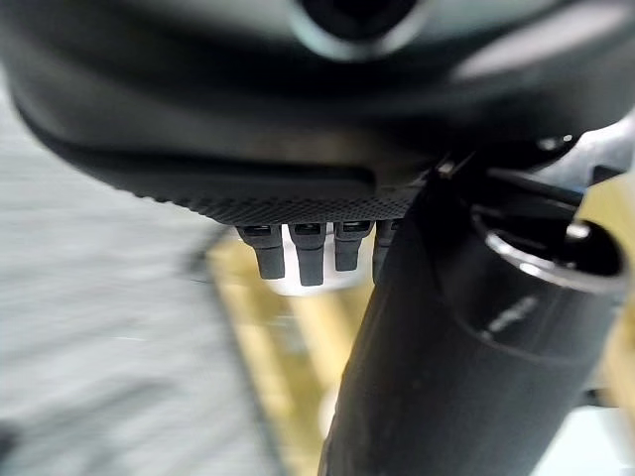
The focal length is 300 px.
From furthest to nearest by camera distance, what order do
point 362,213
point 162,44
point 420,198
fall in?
point 362,213 → point 420,198 → point 162,44

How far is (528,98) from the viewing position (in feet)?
0.15

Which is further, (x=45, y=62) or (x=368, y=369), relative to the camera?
(x=368, y=369)

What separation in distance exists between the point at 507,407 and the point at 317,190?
5.5cm

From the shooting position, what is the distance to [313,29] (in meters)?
0.04

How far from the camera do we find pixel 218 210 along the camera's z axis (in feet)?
0.28

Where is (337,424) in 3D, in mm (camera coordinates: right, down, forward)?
(2, 46, 80)

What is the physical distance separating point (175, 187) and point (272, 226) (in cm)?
6.1

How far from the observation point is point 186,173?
0.188 feet

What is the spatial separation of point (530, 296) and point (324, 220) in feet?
0.21

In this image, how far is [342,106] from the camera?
4.5 centimetres

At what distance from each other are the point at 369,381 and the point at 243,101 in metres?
0.06

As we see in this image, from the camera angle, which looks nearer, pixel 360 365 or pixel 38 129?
pixel 38 129

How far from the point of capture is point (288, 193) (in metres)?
0.07

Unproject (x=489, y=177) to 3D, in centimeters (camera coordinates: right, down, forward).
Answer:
(2.9, -1.3, 5.5)

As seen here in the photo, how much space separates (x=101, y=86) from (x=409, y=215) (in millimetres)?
54

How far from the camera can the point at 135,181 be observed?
58 millimetres

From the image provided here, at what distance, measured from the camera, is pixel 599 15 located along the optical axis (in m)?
0.04

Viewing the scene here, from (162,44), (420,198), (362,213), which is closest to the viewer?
(162,44)

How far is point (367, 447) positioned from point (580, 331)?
51mm

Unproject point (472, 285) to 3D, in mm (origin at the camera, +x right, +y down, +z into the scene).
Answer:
(24, 6, 51)

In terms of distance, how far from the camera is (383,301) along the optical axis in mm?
65

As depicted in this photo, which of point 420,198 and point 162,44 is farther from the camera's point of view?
point 420,198
